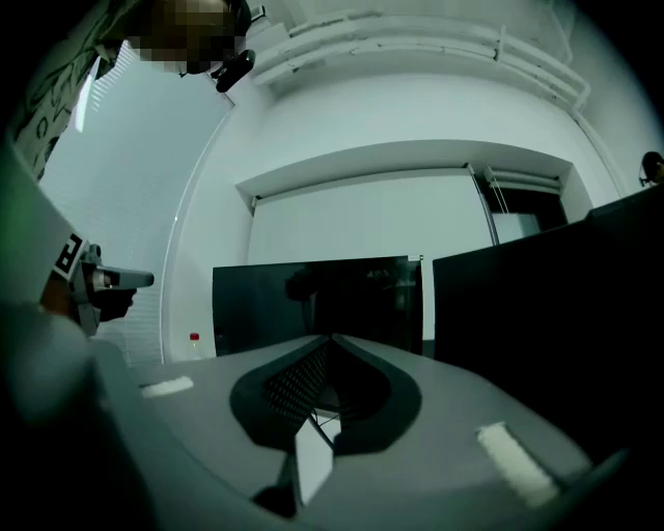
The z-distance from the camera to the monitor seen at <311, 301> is 0.332 metres.
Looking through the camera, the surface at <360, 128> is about 0.621 metres away.
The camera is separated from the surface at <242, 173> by 0.810 metres.
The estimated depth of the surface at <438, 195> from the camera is 0.603 metres.
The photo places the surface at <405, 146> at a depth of 0.563 metres.
